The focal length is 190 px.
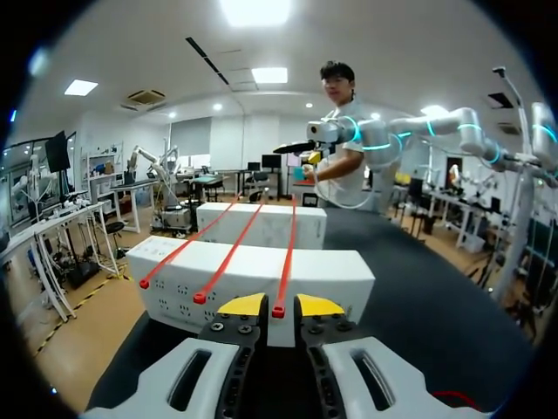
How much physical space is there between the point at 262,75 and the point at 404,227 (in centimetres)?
381.9

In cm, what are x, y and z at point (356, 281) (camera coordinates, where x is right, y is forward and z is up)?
(6.7, 15.4, -6.1)

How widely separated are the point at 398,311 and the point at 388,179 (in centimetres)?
250.5

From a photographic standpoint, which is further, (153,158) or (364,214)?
(153,158)

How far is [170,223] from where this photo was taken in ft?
7.62

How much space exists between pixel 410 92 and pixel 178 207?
4.46 meters

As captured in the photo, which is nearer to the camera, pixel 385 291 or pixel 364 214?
pixel 385 291

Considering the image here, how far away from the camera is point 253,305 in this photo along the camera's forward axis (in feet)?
0.30

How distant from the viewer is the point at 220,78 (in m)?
2.49

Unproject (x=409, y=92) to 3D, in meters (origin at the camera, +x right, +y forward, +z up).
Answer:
(2.345, 2.260, 2.283)

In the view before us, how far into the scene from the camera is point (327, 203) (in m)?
1.05

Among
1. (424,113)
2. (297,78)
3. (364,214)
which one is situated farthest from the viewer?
(424,113)

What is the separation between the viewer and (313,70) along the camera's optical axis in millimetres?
2305

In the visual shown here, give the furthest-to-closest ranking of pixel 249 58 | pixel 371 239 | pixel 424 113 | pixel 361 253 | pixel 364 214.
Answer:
pixel 424 113 → pixel 249 58 → pixel 364 214 → pixel 371 239 → pixel 361 253

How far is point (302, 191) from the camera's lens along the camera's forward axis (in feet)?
6.23

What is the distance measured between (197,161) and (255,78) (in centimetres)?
299.6

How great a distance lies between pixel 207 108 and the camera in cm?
381.5

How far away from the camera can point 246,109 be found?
4134 millimetres

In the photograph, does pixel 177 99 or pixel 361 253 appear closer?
pixel 361 253

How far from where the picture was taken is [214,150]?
4617mm

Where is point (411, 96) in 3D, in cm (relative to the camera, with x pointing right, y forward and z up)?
(248.3, 237.8, 231.6)

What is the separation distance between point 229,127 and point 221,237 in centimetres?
488.3

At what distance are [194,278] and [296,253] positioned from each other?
11.1 centimetres
